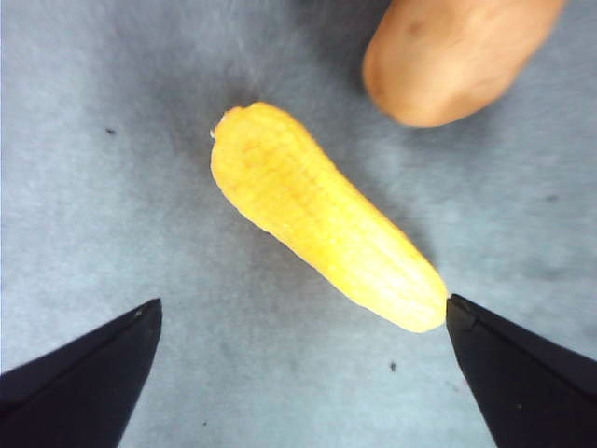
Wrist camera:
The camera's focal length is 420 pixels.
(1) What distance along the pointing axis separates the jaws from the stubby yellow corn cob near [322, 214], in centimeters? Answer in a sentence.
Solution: In the gripper's forward direction, the gap from the tips to the stubby yellow corn cob near [322, 214] measures 4.6 centimeters.
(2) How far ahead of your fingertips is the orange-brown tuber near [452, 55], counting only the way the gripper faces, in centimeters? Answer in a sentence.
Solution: In the pointing direction, the distance still to close between the jaws and the orange-brown tuber near [452, 55] is 5.0 centimeters.
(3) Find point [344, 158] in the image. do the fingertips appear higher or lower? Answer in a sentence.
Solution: In the image, the fingertips appear lower than point [344, 158].
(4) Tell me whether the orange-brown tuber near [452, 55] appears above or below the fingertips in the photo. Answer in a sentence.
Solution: The orange-brown tuber near [452, 55] appears above the fingertips in the photo.
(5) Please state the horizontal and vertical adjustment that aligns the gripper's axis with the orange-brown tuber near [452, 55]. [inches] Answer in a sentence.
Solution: To line the gripper up with the orange-brown tuber near [452, 55] in its own frame, it should move 2.1 inches right and 3.0 inches up.
